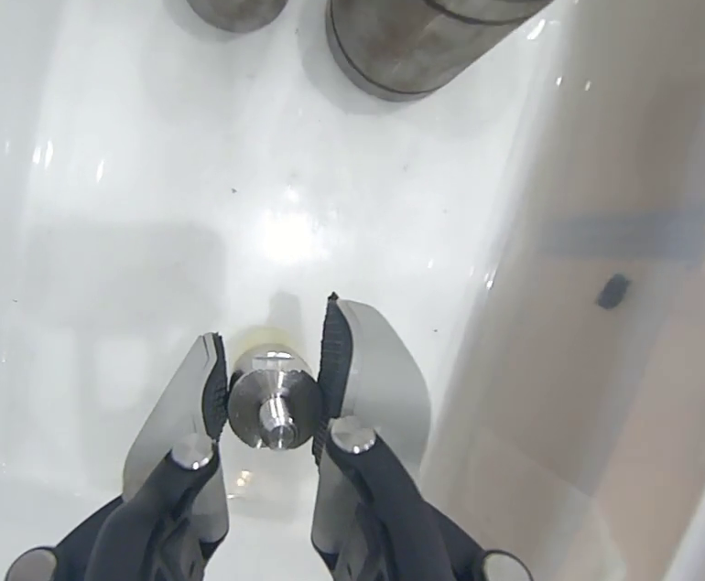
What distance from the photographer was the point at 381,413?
98 mm

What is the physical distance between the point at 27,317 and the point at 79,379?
1.14 inches

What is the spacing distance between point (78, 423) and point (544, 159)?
0.665 feet

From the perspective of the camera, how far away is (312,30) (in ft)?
0.516

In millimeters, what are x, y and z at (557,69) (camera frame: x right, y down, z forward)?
(75, -81, 177)

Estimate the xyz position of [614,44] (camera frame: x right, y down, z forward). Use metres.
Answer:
(0.087, -0.082, 0.160)

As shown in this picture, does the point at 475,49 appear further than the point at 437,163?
No

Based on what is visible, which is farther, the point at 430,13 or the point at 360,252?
the point at 360,252

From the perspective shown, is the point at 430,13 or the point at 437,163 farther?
the point at 437,163

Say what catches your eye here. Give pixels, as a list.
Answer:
- stud (272,409)

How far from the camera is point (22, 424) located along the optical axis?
0.146 meters

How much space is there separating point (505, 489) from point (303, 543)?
0.088 m

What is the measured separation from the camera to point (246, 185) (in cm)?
15.7

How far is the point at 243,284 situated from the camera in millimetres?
160

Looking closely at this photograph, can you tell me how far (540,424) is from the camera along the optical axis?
143 mm

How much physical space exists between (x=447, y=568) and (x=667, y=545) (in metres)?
0.067

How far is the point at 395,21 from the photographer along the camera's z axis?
117 mm

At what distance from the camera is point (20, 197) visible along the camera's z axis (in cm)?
13.8
